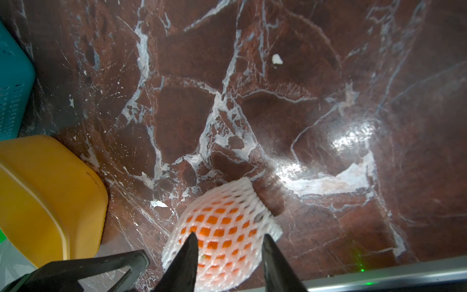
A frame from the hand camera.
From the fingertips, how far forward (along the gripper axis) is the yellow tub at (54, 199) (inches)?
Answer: About 3.0 in.
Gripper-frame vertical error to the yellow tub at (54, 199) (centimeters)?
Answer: It's 4.5 cm down.
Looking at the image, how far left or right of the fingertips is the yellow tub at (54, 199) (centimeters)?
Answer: About 19.8 cm left, I think.
